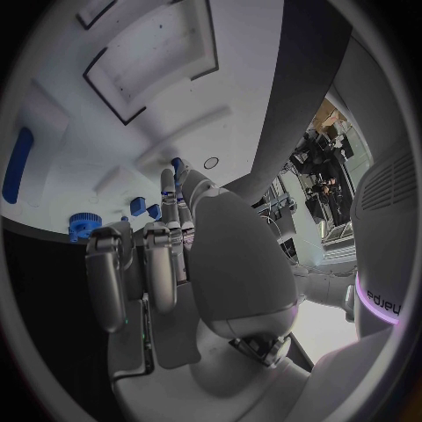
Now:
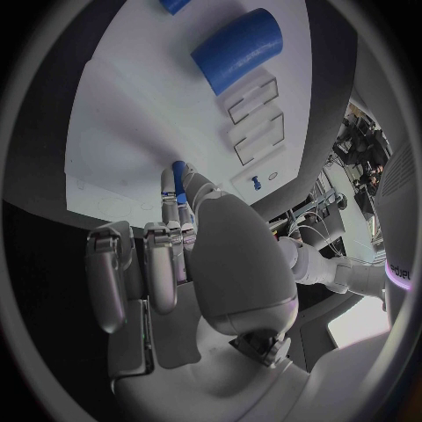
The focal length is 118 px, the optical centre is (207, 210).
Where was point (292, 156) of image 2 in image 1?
[243, 136]
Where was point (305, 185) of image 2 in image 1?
[260, 185]
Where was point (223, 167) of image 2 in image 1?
[111, 138]
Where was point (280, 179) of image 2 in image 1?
[226, 172]
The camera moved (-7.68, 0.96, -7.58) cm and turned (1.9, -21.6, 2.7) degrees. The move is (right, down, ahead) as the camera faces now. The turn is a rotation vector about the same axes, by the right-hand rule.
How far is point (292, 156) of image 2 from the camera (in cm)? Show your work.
In image 1: (243, 136)
Lens distortion: too large to triangulate
Estimated depth ≈ 19.4 cm
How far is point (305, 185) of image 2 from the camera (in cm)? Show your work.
In image 1: (260, 185)
Lens distortion: too large to triangulate
Estimated depth ≈ 36.2 cm
